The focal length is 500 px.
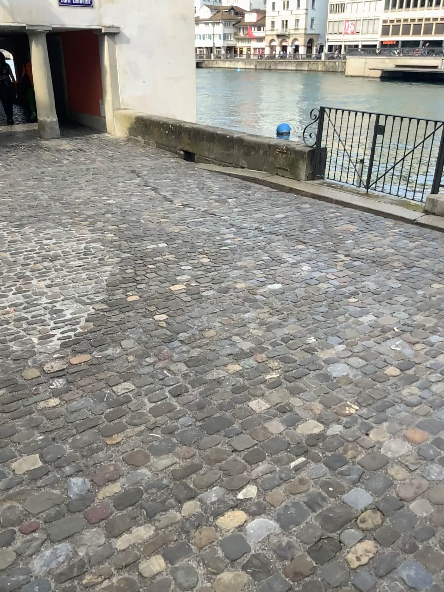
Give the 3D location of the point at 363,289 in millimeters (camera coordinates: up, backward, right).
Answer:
(49, -3840, 1092)

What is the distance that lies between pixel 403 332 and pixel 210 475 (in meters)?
1.75

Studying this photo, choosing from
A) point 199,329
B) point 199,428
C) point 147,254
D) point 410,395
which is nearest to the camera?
point 199,428

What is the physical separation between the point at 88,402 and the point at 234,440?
2.48ft

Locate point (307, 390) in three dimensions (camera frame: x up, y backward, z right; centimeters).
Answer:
(-49, -260, 44)

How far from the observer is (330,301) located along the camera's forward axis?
3.63 m

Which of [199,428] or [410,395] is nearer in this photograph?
[199,428]

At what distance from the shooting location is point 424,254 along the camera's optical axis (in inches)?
185

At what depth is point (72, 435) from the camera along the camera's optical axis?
2.24 metres

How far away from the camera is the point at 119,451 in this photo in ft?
7.07

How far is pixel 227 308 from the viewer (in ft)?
11.4

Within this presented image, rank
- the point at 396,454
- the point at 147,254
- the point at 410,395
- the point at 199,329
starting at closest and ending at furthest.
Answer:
1. the point at 396,454
2. the point at 410,395
3. the point at 199,329
4. the point at 147,254

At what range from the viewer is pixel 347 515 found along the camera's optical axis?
6.07ft

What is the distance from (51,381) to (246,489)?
4.02 ft

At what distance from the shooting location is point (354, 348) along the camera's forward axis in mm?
3000

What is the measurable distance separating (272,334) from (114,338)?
0.98 m

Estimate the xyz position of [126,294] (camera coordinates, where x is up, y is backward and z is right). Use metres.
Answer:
(0.01, -3.64, -0.70)

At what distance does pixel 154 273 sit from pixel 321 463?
2.34 m

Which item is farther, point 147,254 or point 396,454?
point 147,254

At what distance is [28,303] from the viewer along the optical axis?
11.4 feet

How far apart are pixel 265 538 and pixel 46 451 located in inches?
39.3

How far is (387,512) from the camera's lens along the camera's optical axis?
6.12 feet

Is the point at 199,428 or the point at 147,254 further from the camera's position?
the point at 147,254
